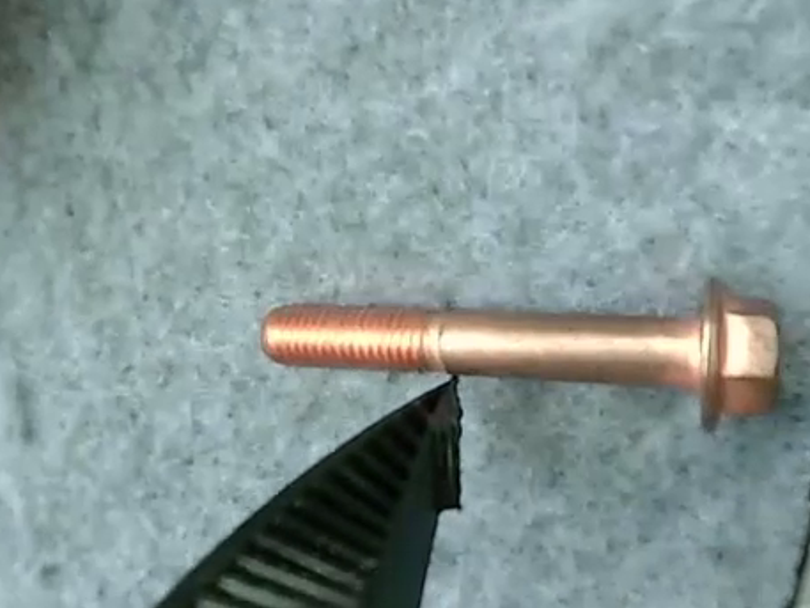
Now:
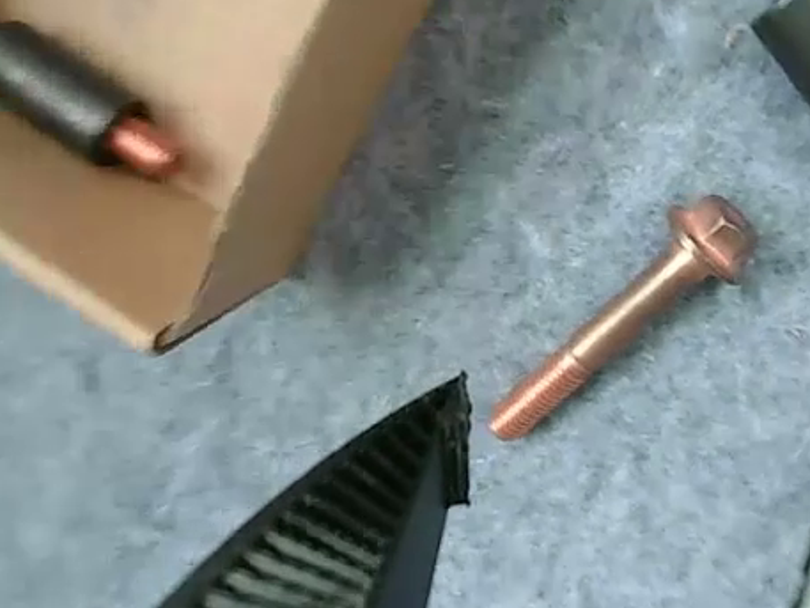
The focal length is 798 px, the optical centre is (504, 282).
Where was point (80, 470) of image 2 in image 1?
out of view
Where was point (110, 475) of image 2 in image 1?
out of view
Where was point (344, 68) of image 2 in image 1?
out of view
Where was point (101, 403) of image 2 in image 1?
out of view
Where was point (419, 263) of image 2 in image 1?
[45, 40]
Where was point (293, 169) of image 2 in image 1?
out of view
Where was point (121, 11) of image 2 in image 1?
out of view
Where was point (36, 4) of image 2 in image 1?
out of view
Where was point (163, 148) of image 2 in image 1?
out of view
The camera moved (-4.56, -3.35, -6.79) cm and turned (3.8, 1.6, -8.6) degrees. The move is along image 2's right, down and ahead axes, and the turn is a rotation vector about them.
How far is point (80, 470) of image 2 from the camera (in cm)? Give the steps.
In image 1: out of view, so can't triangulate
Depth by eye: about 22.8 cm
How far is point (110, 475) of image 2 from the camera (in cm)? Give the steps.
In image 1: out of view, so can't triangulate
Depth by eye: about 22.7 cm
